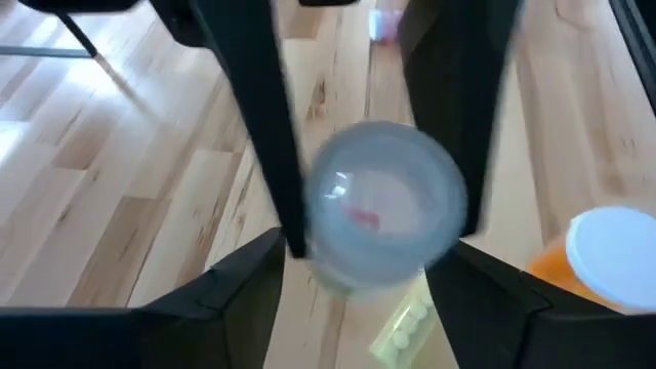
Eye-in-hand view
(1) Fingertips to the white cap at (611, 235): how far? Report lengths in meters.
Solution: I estimate 0.122 meters.
